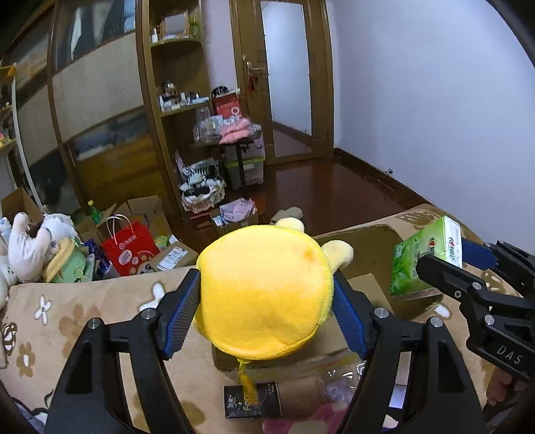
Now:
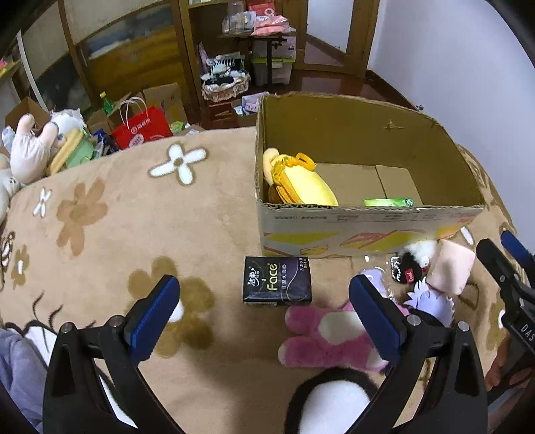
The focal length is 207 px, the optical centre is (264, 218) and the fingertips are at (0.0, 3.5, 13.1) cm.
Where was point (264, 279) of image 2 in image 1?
[240, 402]
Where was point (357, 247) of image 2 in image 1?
[316, 371]
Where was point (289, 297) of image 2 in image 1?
[261, 414]
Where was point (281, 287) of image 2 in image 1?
[254, 407]
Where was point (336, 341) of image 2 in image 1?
out of view
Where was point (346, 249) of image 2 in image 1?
[307, 373]
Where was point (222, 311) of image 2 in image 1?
[211, 424]
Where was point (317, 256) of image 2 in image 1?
[282, 380]
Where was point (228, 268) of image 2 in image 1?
[213, 393]
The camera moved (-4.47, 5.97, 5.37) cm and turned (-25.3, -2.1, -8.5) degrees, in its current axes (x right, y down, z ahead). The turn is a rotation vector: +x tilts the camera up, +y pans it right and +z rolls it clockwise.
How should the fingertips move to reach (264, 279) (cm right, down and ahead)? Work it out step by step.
Match in image 1: (240, 402)
Lens distortion: too large to triangulate
Depth by eye ≈ 18.5 cm
Right of the camera ≈ 0.0 cm
Down from the camera ≈ 5.7 cm
From the fingertips = (right, down, depth) - fingertips = (0.0, 5.7, 18.5) - (0.0, 3.5, 13.1) = (0.0, 2.2, 5.4) cm
Between the fingers? no
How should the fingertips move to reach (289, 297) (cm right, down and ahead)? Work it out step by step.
Match in image 1: (261, 414)
Lens distortion: too large to triangulate
Depth by eye ≈ 17.5 cm
Right of the camera ≈ 2.2 cm
Down from the camera ≈ 7.2 cm
From the fingertips = (right, down, depth) - fingertips = (2.2, 7.2, 17.5) - (0.0, 3.5, 13.1) = (2.2, 3.7, 4.4) cm
Between the fingers? no
